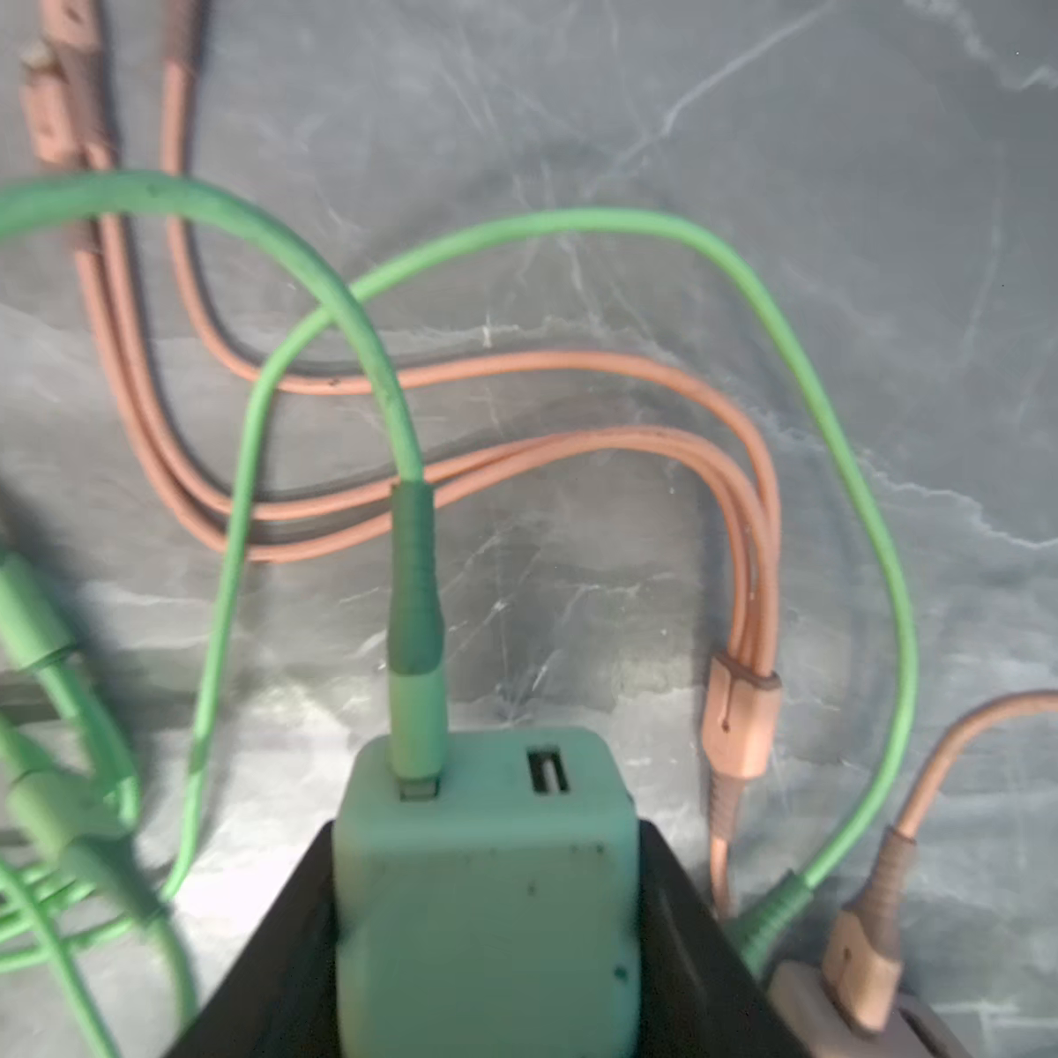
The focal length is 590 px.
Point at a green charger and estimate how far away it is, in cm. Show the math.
Location: (486, 879)
Edge pixels: (335, 896), (637, 892)
Apparent span = sqrt((637 - 335)**2 + (896 - 892)**2) = 302 px
True span ~ 3.8 cm
Depth = focal length * true span / apparent span = 590 * 3.8 / 302 = 7.4 cm
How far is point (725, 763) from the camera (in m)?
0.128
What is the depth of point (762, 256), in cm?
12.9
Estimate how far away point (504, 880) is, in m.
0.074
